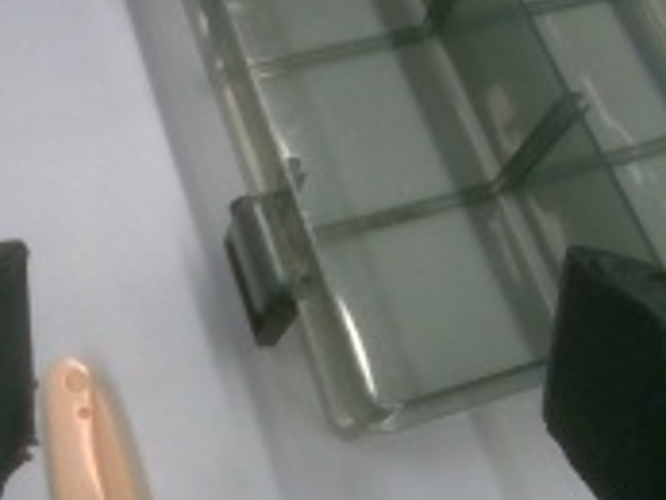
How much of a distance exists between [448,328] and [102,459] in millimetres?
84

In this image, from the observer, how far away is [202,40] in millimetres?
202

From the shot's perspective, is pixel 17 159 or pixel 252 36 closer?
pixel 17 159

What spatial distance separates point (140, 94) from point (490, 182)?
0.091 m

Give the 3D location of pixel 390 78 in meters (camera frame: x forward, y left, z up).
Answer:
(0.223, -0.014, 0.045)

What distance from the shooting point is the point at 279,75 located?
8.57 inches

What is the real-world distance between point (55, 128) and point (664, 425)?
162 mm

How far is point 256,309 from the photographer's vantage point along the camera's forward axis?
7.14 inches

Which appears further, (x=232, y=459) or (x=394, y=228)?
(x=394, y=228)

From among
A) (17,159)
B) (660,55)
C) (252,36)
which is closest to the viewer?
(17,159)

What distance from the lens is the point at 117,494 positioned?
0.167 m

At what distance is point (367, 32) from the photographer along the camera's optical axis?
0.227 m

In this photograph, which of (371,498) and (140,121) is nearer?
(371,498)

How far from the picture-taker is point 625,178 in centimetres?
22.4

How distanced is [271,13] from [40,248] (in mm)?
89

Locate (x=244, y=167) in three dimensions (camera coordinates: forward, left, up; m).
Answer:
(0.186, 0.020, 0.018)

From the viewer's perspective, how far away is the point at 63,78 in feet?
0.680

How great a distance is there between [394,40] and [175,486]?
0.420ft

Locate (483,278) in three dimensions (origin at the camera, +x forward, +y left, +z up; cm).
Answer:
(20.6, -3.5, -0.7)

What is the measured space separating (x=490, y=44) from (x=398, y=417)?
0.099 m

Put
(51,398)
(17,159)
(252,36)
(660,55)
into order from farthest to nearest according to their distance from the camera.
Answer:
(660,55) → (252,36) → (17,159) → (51,398)

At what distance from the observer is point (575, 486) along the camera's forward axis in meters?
0.195

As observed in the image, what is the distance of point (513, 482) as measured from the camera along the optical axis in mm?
192
